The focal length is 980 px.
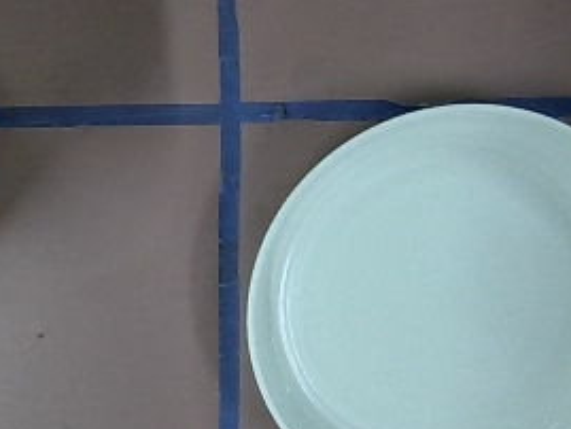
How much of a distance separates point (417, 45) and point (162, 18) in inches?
4.77

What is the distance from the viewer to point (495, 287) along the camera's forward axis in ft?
1.621

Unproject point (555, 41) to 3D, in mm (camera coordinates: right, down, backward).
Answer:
(126, -82, -479)

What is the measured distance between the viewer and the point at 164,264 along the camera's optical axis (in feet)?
1.582

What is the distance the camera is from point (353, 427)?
1.632 ft

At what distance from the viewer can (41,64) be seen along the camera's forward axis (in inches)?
17.87

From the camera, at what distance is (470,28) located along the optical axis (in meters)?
0.473

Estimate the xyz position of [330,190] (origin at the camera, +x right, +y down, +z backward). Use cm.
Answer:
(2.0, -1.2, -46.5)

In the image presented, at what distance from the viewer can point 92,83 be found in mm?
459

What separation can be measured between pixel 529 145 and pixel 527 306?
81mm

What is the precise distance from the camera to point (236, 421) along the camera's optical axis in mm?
504

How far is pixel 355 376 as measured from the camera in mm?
493

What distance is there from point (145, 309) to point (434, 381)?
14.6 centimetres

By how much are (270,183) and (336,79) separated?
5.9 centimetres

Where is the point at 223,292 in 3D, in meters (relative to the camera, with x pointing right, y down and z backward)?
(-0.031, 0.038, -0.489)

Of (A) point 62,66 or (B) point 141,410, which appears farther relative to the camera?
(B) point 141,410

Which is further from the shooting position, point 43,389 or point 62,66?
point 43,389

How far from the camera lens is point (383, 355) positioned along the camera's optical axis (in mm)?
494

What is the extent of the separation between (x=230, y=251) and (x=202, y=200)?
0.095 feet

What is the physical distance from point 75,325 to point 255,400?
3.88 inches

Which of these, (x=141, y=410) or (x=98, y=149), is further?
(x=141, y=410)
